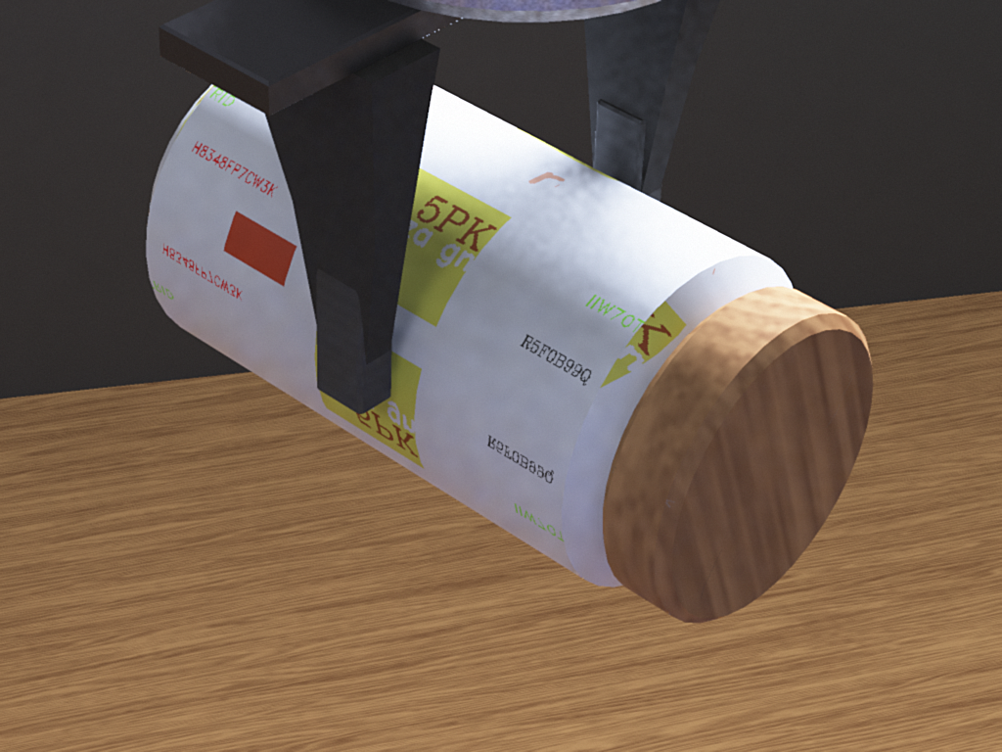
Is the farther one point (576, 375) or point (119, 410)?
point (119, 410)

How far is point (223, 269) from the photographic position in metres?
0.484

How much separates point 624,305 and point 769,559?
5.7cm

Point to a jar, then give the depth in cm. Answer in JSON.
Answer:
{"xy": [545, 352], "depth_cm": 44.3}

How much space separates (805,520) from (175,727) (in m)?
1.948

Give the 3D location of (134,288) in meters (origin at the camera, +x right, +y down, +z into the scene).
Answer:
(-0.401, -0.096, 2.936)

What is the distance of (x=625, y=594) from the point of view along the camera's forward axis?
255.3 cm

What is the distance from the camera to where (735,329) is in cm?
43.7

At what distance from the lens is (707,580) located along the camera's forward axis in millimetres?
451

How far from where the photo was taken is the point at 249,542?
2.659 meters

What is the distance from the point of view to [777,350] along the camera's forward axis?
17.12 inches

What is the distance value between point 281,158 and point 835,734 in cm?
195.5

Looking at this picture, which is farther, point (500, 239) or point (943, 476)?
point (943, 476)

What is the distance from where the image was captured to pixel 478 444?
0.453m

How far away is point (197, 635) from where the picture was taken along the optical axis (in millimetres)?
2504

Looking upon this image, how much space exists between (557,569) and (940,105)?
2.606 ft

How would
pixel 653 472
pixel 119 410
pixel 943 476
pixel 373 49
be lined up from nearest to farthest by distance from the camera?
pixel 373 49
pixel 653 472
pixel 943 476
pixel 119 410

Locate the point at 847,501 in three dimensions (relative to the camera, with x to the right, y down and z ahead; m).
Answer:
(0.350, 0.127, 2.707)
